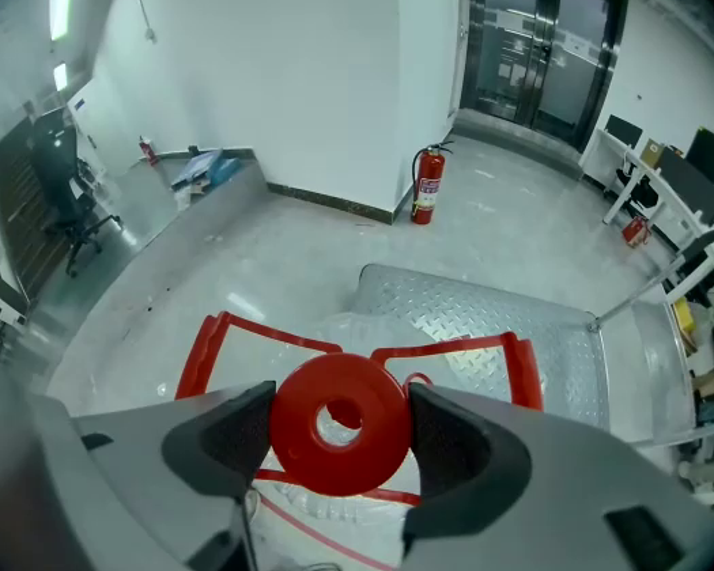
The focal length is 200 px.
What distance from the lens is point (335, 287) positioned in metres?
0.97

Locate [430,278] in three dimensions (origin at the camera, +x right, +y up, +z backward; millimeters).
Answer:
(275, 28, -751)

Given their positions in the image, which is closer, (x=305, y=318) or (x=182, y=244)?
(x=305, y=318)

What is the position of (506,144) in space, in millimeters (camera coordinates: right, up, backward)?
(1896, 1753, -1989)

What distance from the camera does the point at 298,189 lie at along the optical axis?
1329 millimetres

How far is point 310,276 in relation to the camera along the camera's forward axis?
1.01m

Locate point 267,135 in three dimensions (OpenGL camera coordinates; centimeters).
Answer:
(-54.6, 94.1, -104.7)

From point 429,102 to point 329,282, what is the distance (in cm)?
120.3

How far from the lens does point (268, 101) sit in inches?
33.07

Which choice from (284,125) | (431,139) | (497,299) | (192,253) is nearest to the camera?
(497,299)

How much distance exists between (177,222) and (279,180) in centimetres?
74.7

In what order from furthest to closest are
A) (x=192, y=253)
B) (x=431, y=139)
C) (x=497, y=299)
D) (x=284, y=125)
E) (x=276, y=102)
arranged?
(x=431, y=139) > (x=192, y=253) > (x=284, y=125) > (x=276, y=102) > (x=497, y=299)

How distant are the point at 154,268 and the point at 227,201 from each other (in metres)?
0.65

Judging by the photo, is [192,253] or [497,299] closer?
[497,299]

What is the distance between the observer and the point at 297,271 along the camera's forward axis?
3.400ft

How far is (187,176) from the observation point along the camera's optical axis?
1020 millimetres

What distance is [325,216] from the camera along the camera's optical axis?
127.2cm

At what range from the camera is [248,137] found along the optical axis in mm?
1123

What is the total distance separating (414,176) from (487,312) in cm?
74.8

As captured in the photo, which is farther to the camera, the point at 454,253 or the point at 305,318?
the point at 454,253

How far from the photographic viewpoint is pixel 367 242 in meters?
1.12

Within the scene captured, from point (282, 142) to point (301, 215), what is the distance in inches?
18.89

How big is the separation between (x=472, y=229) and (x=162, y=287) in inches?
77.62
